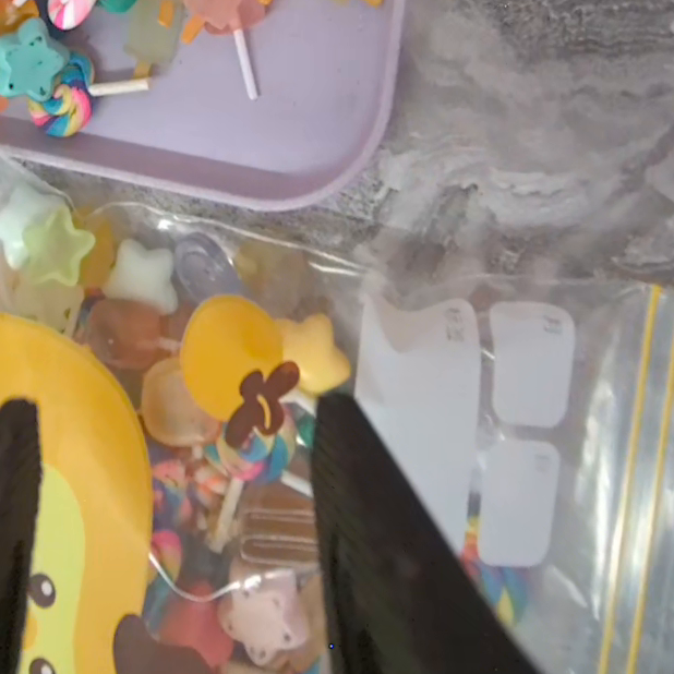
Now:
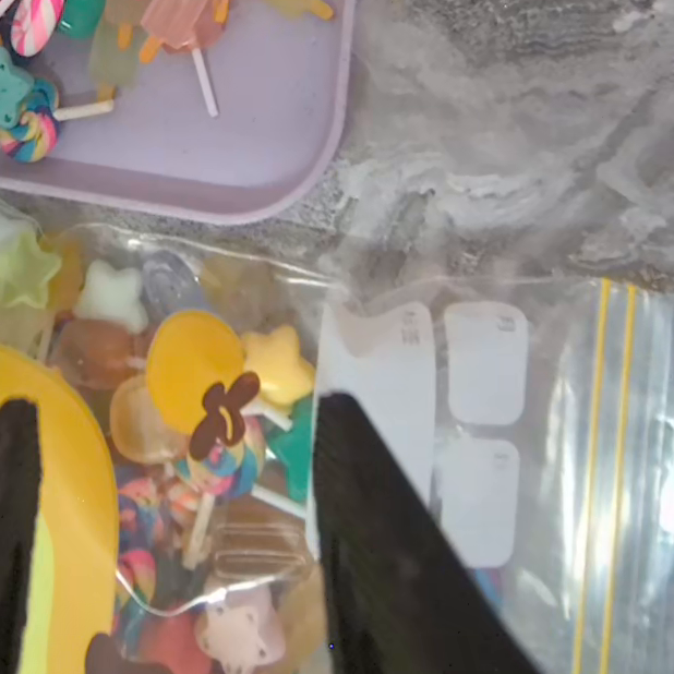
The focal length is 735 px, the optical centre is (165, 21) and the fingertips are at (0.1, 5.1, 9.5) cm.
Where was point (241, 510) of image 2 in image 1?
[272, 496]
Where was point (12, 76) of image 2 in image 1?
[48, 49]
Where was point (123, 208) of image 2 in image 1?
[157, 188]
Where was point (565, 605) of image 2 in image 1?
[594, 606]
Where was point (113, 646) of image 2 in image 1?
[142, 626]
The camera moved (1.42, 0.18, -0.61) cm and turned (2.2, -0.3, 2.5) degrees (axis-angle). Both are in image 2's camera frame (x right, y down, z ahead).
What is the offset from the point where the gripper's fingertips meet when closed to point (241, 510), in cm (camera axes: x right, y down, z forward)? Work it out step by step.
In image 1: (272, 496)
Lens distortion: small
Without the rotation = (272, 496) rotated by (-2.2, 0.3, -2.5) degrees = (301, 532)
Parallax in x = 301 - 241 = 60 px
Pixels from centre = 301 - 165 = 136 px
Depth = (focal length * move right - pixels from centre * move ahead) / parallax = (735 * 1.42 - 136 * (-0.61)) / 60 = (1043.7 - (-82.96)) / 60 = 1126.66 / 60 = 18.8 cm
Right of the camera: about 1.9 cm
Down from the camera: about 11.7 cm
Offset = (right, down, depth) - fingertips = (1.9, 11.7, 18.8) - (0.1, 5.1, 9.5) = (1.8, 6.6, 9.3) cm
Between the fingers? no
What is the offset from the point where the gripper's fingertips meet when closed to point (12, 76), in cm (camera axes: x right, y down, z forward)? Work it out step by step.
In image 1: (48, 49)
Lens distortion: small
Without the rotation = (48, 49) rotated by (-2.2, 0.3, -2.5) degrees = (54, 82)
Parallax in x = 54 - 12 = 42 px
Pixels from centre = 54 - 165 = -111 px
Depth = (focal length * move right - pixels from centre * move ahead) / parallax = (735 * 1.42 - (-111) * (-0.61)) / 42 = (1043.7 - 67.71) / 42 = 975.99 / 42 = 23.2 cm
Right of the camera = (x - centre x) * depth / focal length = (12 - 165) * 23.2 / 735 = -4.8 cm
Down from the camera = (y - centre y) * depth / focal length = (76 - 21) * 23.2 / 735 = 1.7 cm
Offset = (right, down, depth) - fingertips = (-4.8, 1.7, 23.2) - (0.1, 5.1, 9.5) = (-4.9, -3.4, 13.7) cm
Between the fingers? no
